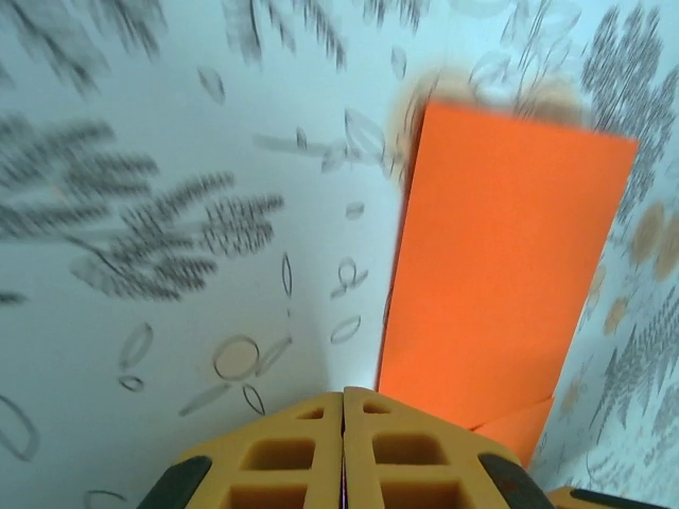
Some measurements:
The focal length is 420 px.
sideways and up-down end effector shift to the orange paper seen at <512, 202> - 0.047 metres to the right, 0.035 metres up
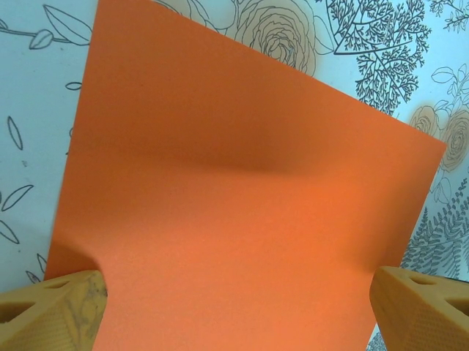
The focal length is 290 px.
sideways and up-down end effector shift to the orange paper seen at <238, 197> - 0.001 metres to the right, 0.016 metres up
